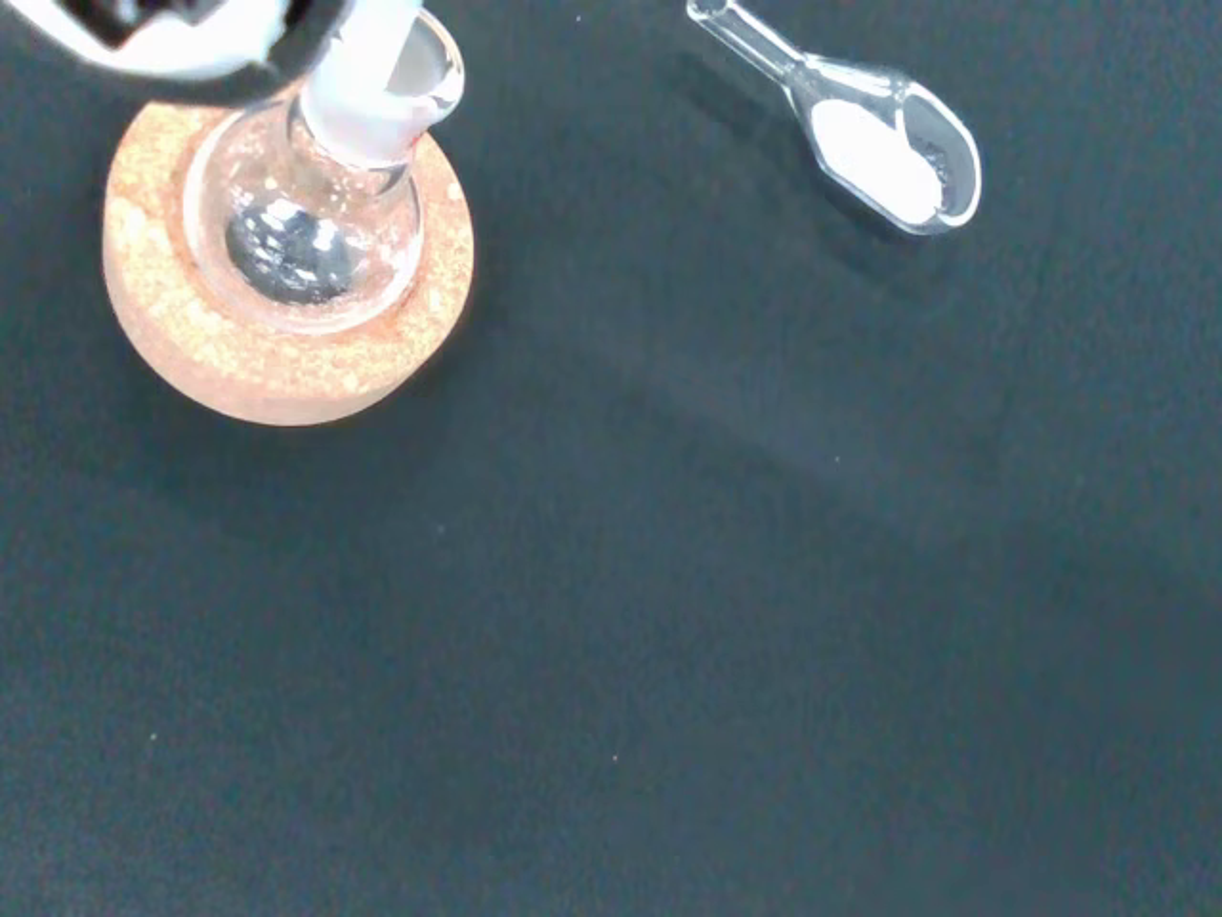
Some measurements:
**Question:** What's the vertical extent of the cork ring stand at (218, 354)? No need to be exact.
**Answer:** 3 cm

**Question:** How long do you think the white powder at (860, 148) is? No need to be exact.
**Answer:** 5 cm

